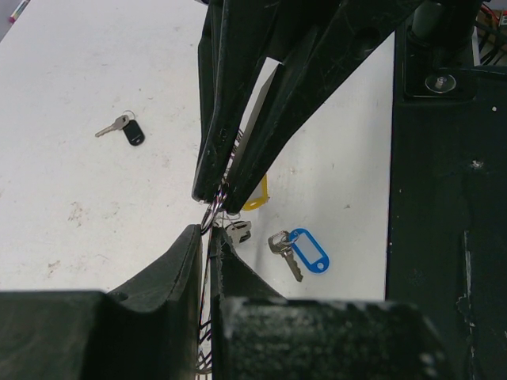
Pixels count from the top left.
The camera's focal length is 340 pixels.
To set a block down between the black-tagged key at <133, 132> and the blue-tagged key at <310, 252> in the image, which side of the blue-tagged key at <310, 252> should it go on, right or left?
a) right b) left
b
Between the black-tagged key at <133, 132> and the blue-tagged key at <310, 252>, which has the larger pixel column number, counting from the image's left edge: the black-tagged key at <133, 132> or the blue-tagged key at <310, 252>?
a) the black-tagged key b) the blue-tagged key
b
